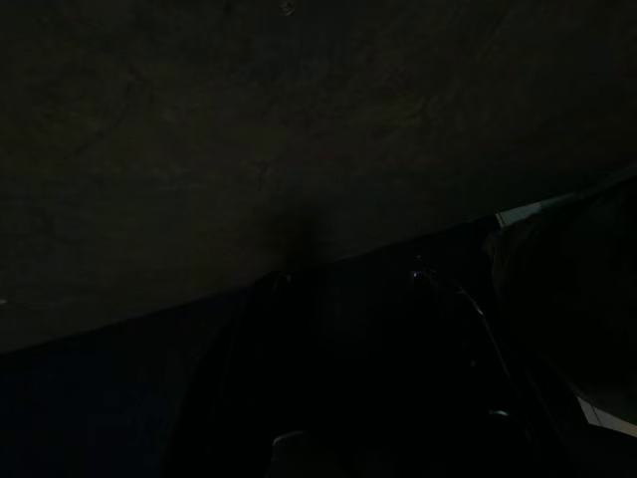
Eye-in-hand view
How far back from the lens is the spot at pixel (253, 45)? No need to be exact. ~19 cm
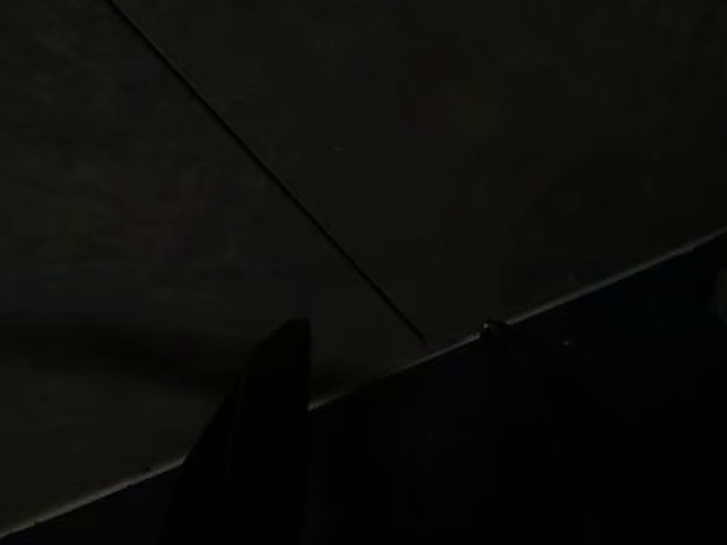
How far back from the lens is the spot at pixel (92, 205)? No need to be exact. ~34 cm
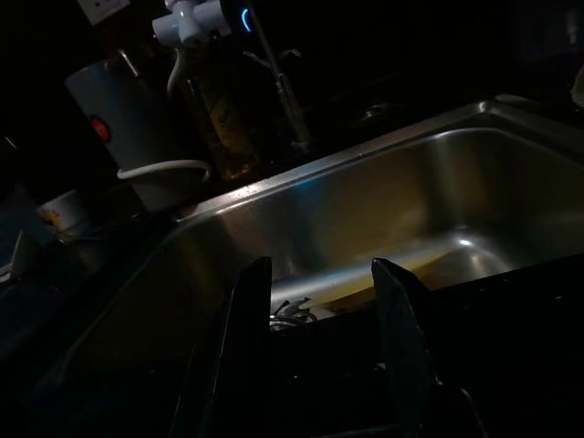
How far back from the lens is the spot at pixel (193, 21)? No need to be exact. ~41 cm
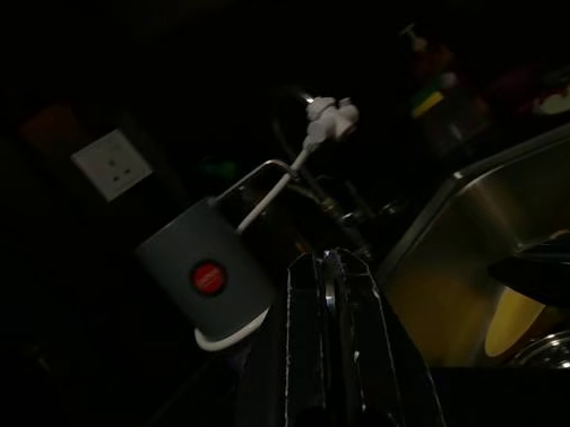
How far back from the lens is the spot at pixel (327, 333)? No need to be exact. ~8 cm
